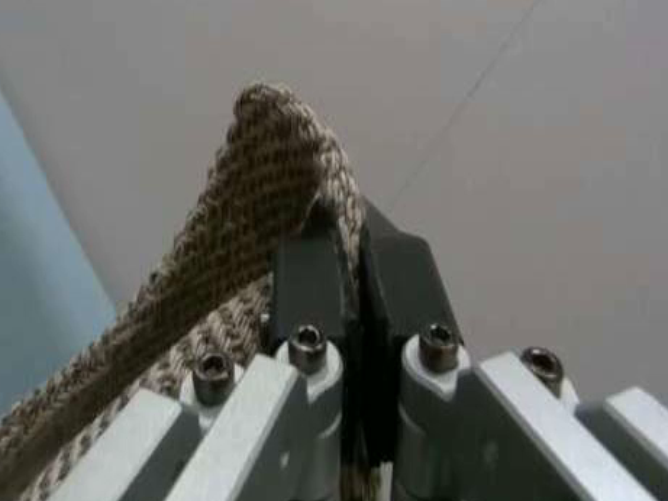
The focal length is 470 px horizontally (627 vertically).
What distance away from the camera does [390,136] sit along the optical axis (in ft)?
2.29

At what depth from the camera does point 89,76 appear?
0.86 meters

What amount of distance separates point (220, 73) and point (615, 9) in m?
0.60

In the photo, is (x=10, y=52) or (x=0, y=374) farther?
(x=10, y=52)

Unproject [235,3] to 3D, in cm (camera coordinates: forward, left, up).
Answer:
(80.9, 17.4, 32.6)

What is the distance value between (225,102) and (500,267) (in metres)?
0.45

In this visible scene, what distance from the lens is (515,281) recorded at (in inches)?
25.19

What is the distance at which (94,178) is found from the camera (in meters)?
0.79

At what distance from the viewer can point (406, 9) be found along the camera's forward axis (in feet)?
2.44

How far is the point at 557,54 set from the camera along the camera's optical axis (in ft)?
2.25

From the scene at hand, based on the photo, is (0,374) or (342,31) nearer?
(0,374)

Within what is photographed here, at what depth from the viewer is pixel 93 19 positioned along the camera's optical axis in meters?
0.89

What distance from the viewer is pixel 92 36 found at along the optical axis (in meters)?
0.88

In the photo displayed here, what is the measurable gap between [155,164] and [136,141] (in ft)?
0.20

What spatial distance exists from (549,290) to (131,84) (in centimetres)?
72.3

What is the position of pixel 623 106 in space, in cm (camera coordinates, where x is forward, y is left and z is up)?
(65.9, -38.9, 14.6)

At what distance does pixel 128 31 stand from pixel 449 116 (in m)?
0.60

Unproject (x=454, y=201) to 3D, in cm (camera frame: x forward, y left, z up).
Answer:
(67.9, -16.8, 5.2)

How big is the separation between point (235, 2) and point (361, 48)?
0.24 metres

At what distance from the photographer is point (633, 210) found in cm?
63.5
